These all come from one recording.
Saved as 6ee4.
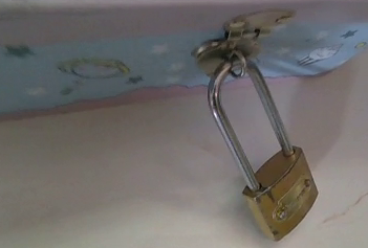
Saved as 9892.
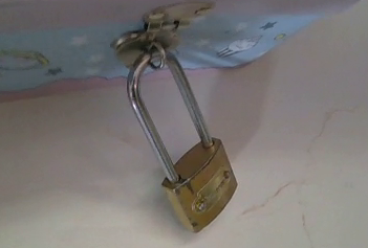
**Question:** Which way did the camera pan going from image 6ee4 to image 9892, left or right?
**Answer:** right

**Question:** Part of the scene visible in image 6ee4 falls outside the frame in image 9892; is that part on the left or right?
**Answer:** left

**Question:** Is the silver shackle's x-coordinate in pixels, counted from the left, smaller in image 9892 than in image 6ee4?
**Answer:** yes

